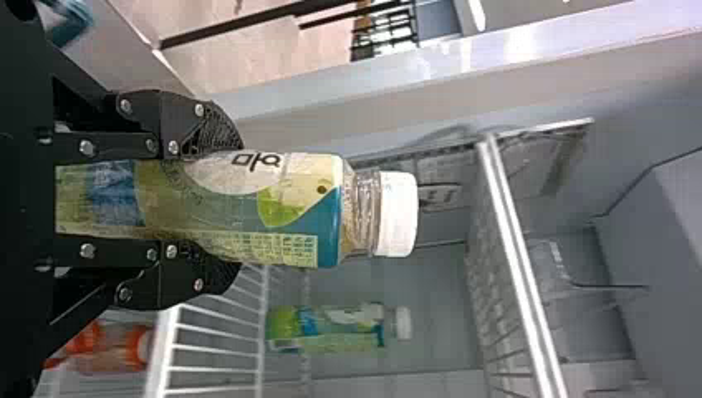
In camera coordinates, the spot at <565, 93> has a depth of 29.2 centimetres.
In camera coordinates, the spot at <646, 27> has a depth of 25.4 centimetres.
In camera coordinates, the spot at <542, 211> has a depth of 49.7 centimetres.
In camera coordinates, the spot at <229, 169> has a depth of 15.1 centimetres.
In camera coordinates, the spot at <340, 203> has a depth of 15.3 centimetres.
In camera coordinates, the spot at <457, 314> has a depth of 57.1 centimetres.
